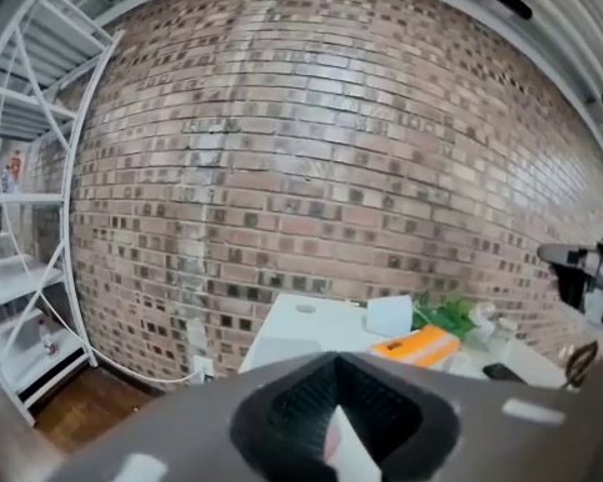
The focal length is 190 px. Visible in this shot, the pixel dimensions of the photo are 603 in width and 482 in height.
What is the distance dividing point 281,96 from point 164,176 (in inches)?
19.43

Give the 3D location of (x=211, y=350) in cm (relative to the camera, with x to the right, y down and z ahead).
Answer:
(-36.9, 42.2, 64.9)

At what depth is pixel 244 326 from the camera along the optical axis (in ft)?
2.07

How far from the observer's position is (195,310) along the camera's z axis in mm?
641

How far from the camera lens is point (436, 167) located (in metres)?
0.54

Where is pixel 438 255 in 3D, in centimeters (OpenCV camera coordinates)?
(48.5, 4.2, 56.3)

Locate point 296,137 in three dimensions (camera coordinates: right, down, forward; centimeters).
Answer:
(-2.1, -33.0, 57.6)

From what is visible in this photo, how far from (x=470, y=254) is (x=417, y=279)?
250mm

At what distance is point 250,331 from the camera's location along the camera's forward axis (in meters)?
0.63

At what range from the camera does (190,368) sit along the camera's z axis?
0.67 metres

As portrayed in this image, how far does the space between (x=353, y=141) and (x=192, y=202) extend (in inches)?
22.35

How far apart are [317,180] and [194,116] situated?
51.4 centimetres

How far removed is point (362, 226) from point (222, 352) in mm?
705

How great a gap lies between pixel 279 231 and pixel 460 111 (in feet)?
2.73

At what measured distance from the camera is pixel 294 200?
0.59 m

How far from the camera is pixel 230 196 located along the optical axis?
0.60 metres

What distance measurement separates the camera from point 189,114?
0.59 m

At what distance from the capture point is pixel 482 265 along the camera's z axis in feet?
1.80
